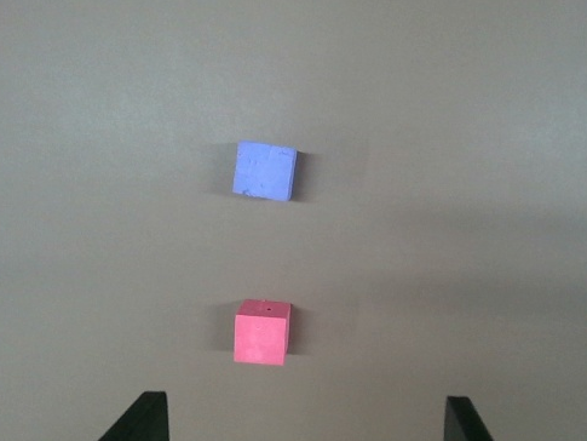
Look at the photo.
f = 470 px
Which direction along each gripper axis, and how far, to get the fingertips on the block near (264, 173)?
left: 70 mm, up: 109 mm, forward: 365 mm
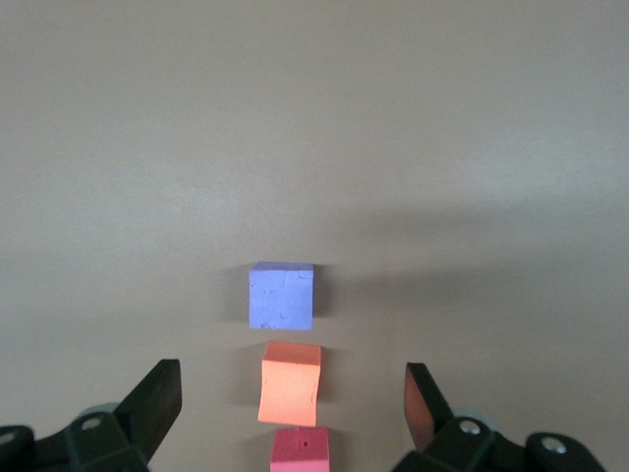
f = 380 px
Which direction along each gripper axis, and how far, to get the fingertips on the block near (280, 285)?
left: 26 mm, up: 0 mm, forward: 206 mm
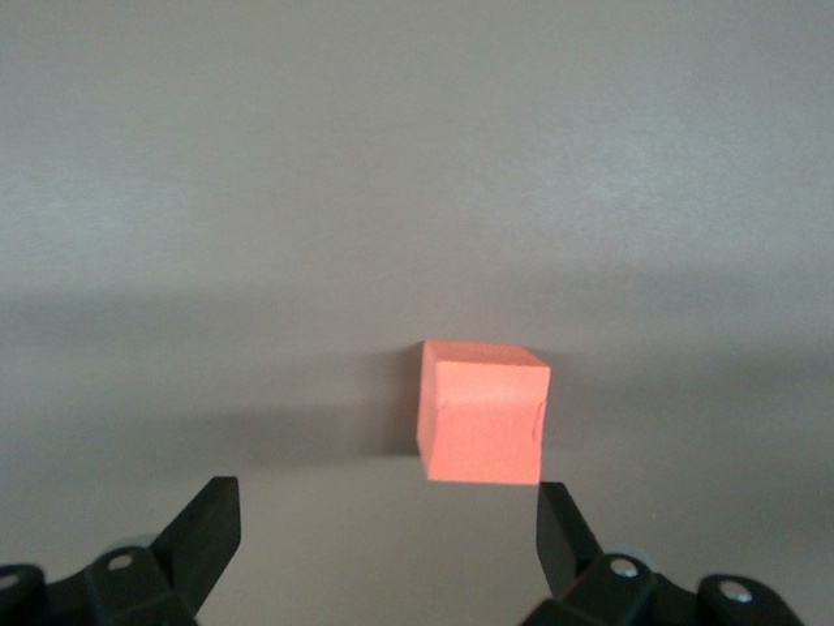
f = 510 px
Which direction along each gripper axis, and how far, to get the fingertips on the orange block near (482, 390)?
right: 40 mm, up: 20 mm, forward: 86 mm
